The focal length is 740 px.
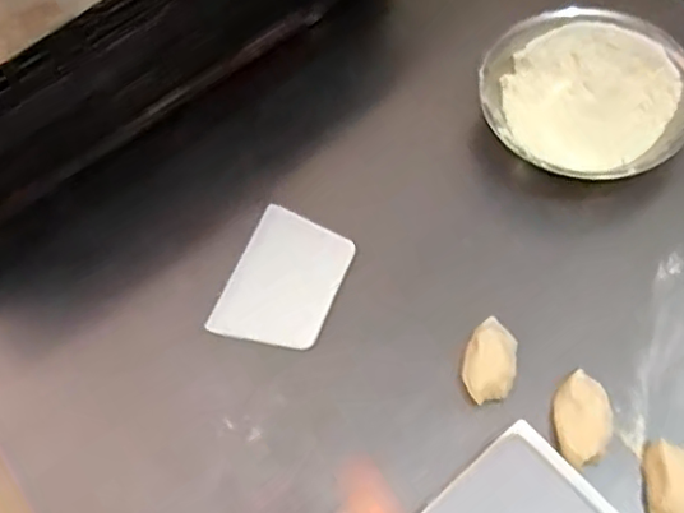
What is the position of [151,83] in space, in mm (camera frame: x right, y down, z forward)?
(-175, -158, 687)

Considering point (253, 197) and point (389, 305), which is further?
point (253, 197)

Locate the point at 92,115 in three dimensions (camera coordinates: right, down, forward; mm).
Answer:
(-220, -124, 661)

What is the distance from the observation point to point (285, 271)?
0.655 metres

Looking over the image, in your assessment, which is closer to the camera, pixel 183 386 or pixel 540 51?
pixel 183 386

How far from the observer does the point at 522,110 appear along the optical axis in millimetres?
712

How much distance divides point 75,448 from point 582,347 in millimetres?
430

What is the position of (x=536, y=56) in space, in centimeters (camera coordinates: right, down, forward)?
(18.8, -19.3, 71.7)

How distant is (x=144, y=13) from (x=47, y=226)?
22.4 cm

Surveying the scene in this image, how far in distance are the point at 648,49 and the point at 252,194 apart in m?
0.413

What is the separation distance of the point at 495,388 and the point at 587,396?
2.75 inches

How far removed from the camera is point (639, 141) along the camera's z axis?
0.672 meters

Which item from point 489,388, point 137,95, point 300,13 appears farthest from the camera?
point 300,13

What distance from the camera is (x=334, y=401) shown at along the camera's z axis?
0.599m

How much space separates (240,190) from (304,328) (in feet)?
0.680

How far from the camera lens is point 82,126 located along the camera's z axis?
0.665 meters

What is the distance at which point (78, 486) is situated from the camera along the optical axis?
1.982 ft

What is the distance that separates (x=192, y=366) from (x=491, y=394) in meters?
0.254

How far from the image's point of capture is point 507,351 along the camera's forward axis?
0.590 meters

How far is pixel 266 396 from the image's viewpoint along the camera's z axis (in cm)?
61.1

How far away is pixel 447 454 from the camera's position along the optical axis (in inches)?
22.50

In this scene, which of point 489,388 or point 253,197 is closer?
point 489,388

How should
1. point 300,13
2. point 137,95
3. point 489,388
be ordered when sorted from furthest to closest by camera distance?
point 300,13 > point 137,95 > point 489,388
